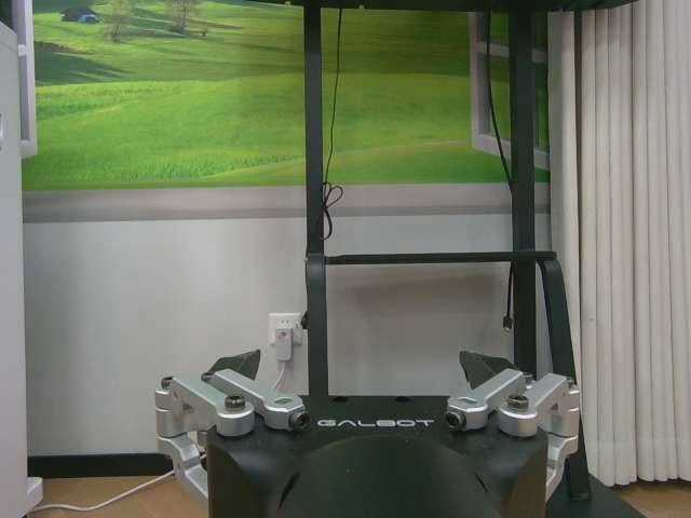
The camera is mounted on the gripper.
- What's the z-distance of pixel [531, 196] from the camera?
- 104.0 cm
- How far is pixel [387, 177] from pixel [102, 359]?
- 91.7 cm
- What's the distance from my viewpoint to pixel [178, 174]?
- 113.0 cm
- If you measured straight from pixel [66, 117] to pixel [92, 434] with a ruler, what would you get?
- 85.9 cm
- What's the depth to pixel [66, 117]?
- 111.7 cm
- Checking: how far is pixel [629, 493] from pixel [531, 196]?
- 76.0 cm
